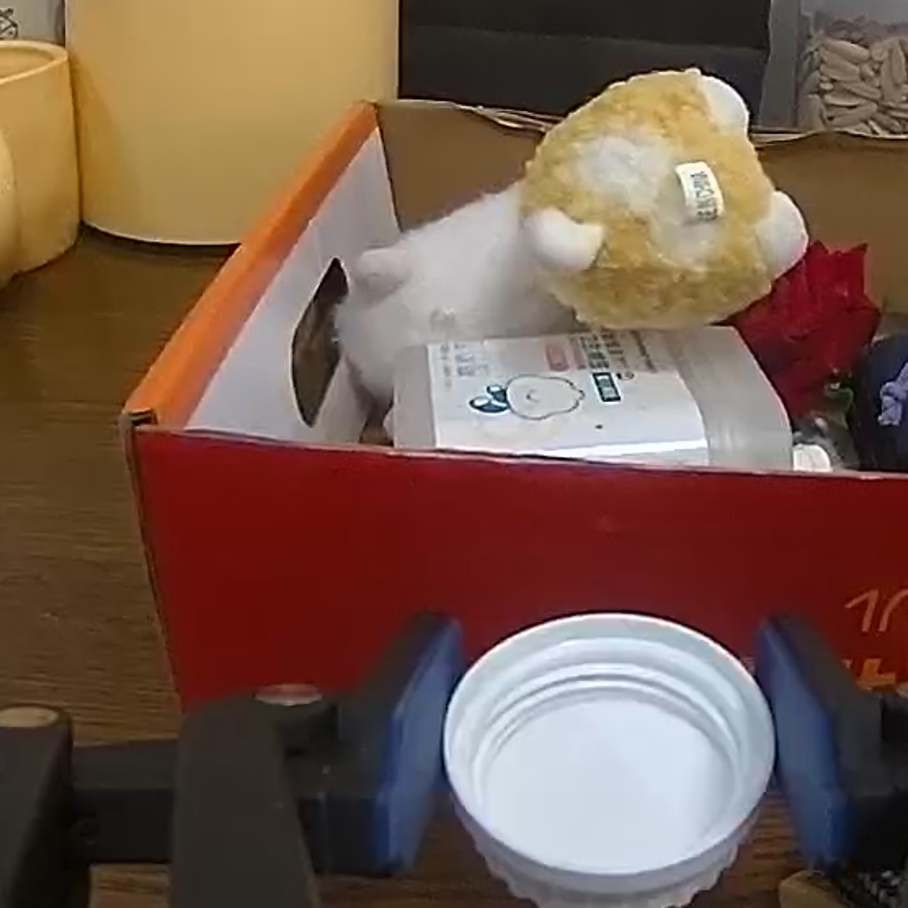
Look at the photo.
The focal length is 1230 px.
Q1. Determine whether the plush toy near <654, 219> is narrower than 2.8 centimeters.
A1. no

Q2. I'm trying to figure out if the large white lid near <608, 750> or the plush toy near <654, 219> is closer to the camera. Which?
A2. the large white lid

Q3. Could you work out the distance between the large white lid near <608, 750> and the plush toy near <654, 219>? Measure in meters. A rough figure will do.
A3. roughly 0.14 meters

